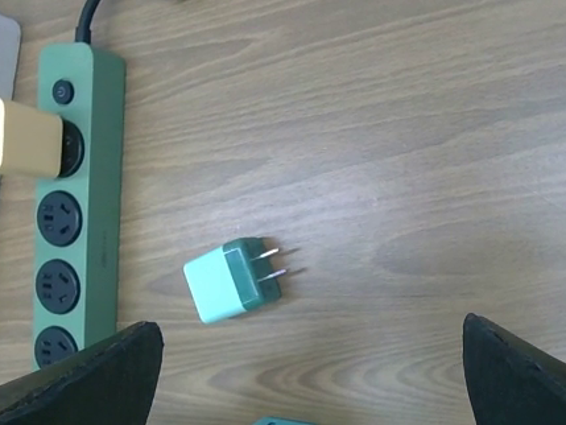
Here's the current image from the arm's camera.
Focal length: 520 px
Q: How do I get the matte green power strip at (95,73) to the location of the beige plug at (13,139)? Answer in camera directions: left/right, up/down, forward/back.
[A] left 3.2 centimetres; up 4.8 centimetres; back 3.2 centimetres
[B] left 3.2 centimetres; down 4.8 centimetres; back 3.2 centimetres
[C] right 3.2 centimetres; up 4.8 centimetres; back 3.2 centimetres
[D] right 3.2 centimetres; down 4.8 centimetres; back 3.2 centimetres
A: B
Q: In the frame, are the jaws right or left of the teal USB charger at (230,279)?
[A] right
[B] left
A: A
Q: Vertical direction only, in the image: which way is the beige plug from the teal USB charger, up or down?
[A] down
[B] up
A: B
